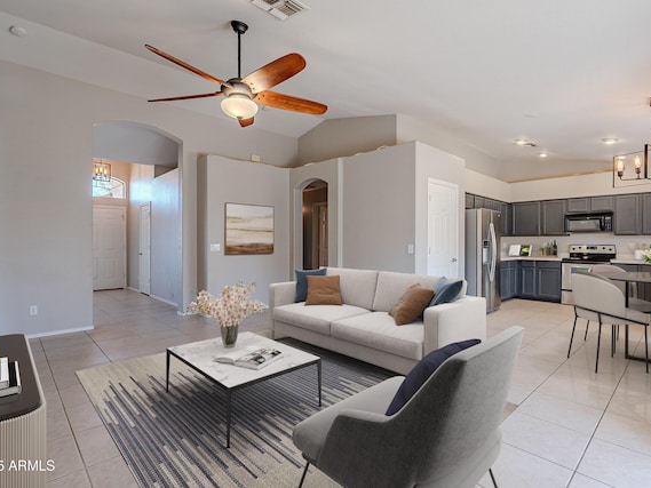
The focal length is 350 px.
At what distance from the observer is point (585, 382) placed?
2.93 metres

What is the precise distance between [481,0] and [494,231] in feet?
13.6

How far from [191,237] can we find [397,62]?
4136 mm

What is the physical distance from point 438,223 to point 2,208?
5.66m

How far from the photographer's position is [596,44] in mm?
3046

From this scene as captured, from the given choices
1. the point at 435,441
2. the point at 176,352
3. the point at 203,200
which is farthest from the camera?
the point at 203,200

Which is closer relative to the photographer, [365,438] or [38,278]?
[365,438]

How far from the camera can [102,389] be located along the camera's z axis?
9.61 ft

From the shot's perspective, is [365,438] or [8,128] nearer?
[365,438]

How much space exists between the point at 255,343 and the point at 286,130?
507cm

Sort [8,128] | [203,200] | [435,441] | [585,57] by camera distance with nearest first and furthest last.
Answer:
[435,441], [585,57], [8,128], [203,200]

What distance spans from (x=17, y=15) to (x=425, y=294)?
5.10m

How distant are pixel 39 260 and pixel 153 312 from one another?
74.7 inches

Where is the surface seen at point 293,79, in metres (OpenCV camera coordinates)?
(-0.43, -2.27, 4.79)

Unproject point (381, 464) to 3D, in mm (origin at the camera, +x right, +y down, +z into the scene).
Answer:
(193, 753, 1174)

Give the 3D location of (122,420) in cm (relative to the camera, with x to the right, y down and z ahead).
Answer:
(-139, 121, 244)

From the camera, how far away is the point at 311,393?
2801mm

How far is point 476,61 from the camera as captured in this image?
3.60 m

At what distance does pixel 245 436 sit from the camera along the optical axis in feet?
7.34

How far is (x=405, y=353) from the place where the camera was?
9.33ft

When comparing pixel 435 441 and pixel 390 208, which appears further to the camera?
pixel 390 208

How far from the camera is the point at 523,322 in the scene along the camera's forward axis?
5.08 metres

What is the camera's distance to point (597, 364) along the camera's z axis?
3.29 meters
